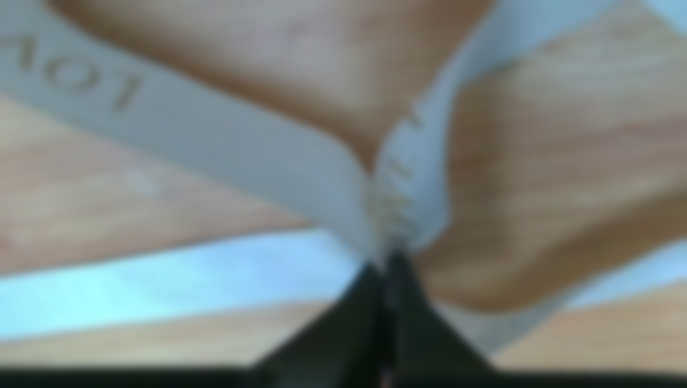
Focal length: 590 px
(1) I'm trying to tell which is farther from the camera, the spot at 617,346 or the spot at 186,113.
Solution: Farther: the spot at 617,346
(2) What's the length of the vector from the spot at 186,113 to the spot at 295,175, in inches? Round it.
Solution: Around 1 inch.
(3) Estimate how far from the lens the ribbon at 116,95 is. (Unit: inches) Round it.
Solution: It's roughly 5 inches from the lens.
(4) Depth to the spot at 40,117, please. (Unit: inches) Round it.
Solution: I'd estimate 6 inches.
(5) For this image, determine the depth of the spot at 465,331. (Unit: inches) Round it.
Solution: The camera is 6 inches from the spot at 465,331.
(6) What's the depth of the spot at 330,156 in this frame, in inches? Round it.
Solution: About 5 inches.
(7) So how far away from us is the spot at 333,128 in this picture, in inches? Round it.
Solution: The spot at 333,128 sits about 5 inches away.
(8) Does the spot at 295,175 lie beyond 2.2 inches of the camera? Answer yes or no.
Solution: yes
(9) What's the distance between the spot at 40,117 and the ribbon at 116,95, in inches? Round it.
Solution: Estimated: 1 inch.
